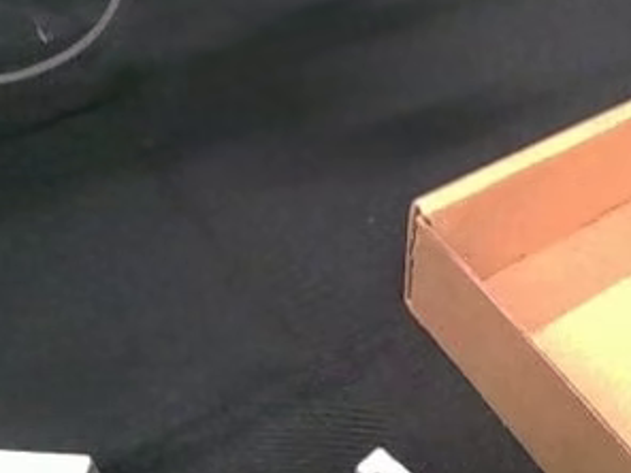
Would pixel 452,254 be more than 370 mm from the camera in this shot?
no
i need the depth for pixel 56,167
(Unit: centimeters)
~27.2 cm
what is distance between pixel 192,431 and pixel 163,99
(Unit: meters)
~0.130 m
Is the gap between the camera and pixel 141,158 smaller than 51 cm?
yes
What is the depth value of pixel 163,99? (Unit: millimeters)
~294 mm
